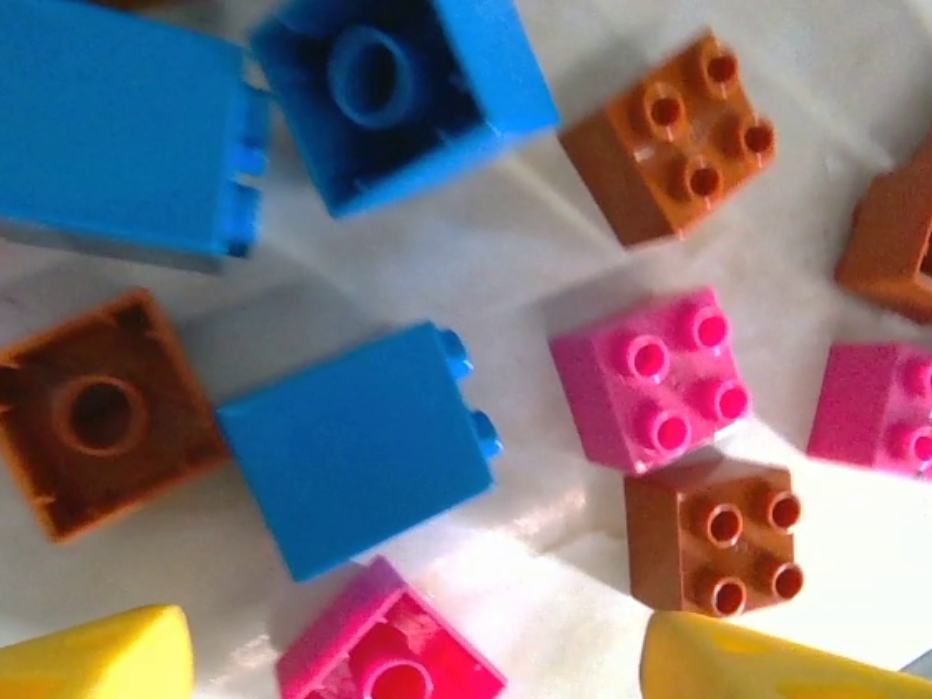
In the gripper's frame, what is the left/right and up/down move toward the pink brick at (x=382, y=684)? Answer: 0.006 metres to the left, then 0.034 metres down
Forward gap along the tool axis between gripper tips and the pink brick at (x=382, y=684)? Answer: ~0.021 metres
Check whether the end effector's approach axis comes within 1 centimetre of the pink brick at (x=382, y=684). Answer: no
